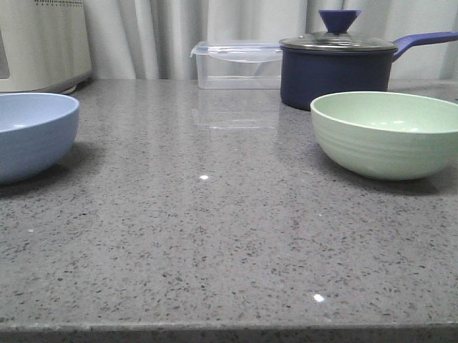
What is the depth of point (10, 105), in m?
0.358
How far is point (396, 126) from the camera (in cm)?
36.3
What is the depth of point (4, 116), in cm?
35.9
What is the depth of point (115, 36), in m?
0.717
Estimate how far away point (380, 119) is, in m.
0.371
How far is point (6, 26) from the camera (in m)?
0.472
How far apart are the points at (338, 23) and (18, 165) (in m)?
0.447
